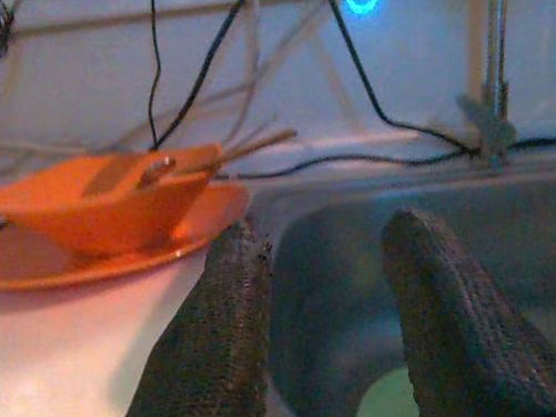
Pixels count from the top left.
Q: Can you tell if pixel 110,315 is more than 100 millimeters away from the camera?
A: yes
Q: the depth at pixel 58,166?
A: I'd say 445 millimeters.
Q: Camera-wise, pixel 305,180 or pixel 184,162, which is closer?
A: It's pixel 184,162.
Q: Report the depth difference of pixel 528,144 with respect to pixel 486,182.
A: My estimate is 70 millimeters.
Q: How far is pixel 326,40 from me, looking through this camera?
A: Roughly 502 millimeters.
Q: In three-dimensional space, how far apart are pixel 110,315 and pixel 305,180?
A: About 285 millimeters, straight-line.
